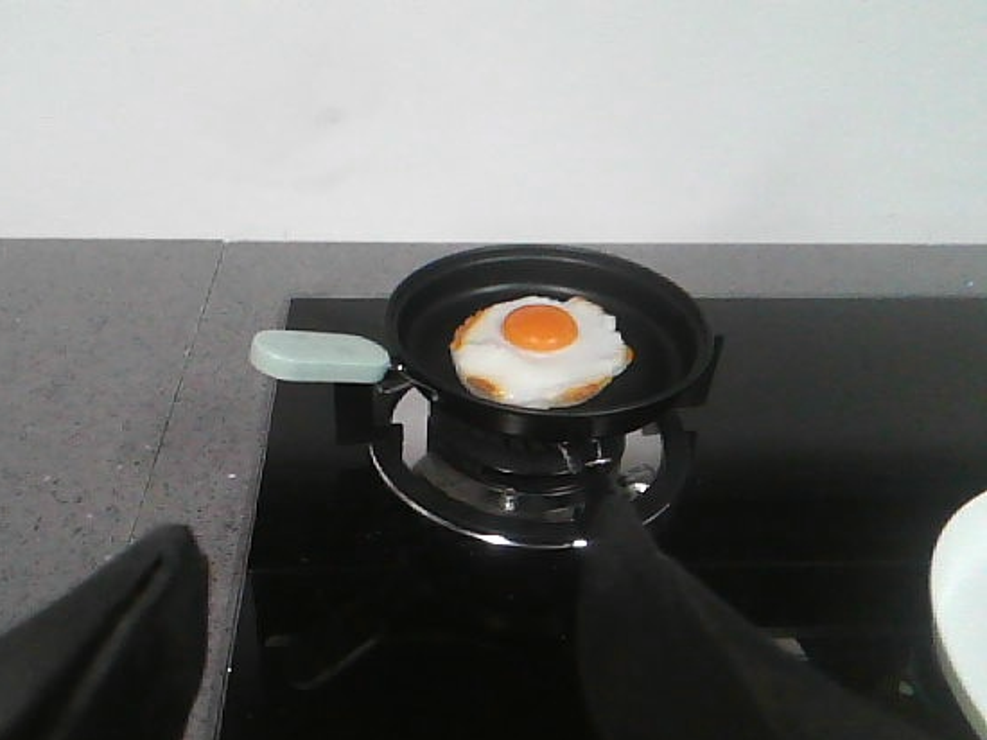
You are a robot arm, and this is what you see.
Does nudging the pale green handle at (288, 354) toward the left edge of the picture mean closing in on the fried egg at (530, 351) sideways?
No
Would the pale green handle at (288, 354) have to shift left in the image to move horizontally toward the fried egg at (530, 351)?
No
